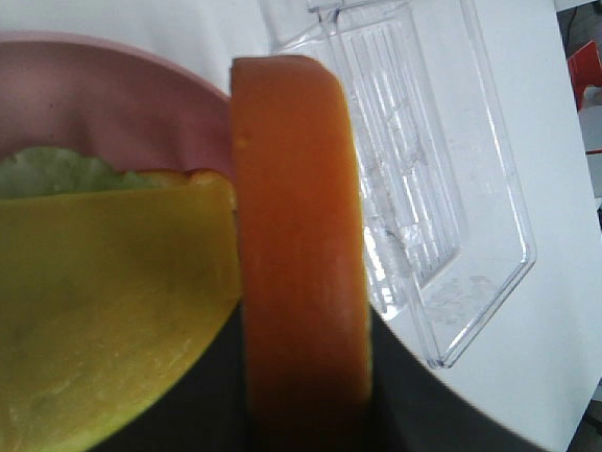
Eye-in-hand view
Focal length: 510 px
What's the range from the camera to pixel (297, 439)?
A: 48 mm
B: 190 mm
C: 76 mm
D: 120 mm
C
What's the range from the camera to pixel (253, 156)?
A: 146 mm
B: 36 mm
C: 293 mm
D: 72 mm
D
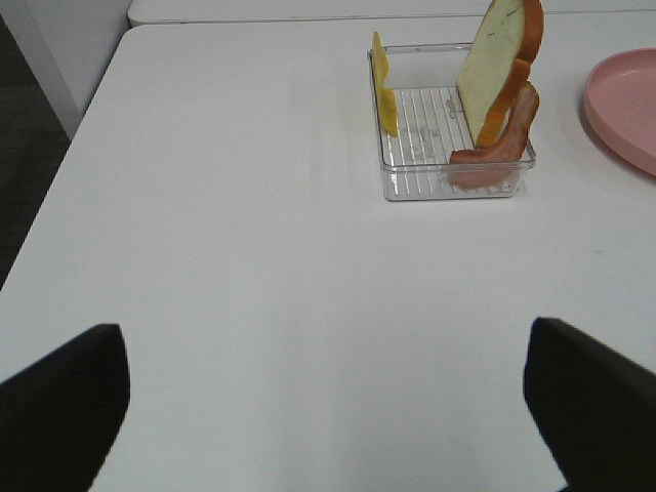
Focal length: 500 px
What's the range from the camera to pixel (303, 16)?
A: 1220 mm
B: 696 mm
B
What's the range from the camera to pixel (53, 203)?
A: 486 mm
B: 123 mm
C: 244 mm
A
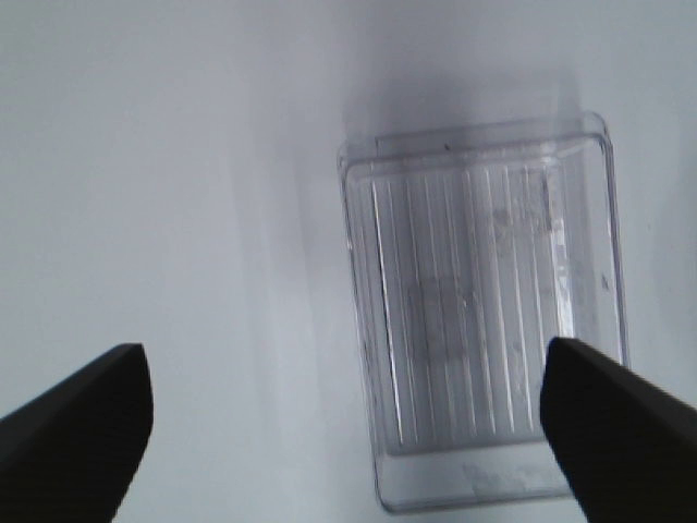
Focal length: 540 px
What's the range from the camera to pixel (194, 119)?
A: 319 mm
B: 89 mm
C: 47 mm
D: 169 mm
A
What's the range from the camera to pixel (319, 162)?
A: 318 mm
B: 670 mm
A
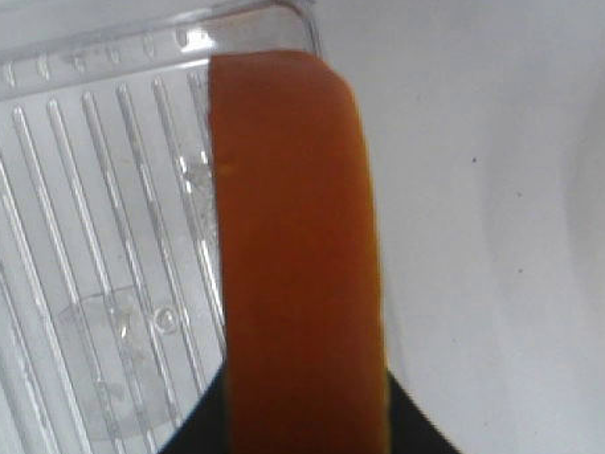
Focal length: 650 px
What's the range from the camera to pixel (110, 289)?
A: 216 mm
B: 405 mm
A
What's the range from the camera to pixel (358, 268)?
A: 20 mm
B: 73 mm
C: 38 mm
B
